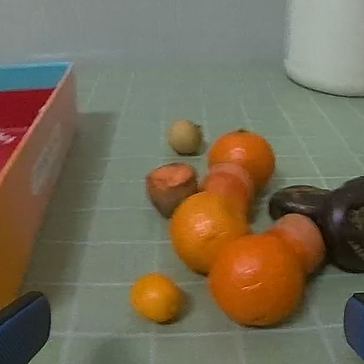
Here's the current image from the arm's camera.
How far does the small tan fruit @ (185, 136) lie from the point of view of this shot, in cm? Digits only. 33.5
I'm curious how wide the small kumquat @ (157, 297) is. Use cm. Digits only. 2.5
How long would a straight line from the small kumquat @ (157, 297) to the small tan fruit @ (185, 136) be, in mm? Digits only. 164
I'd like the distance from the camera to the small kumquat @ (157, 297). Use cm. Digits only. 19.5
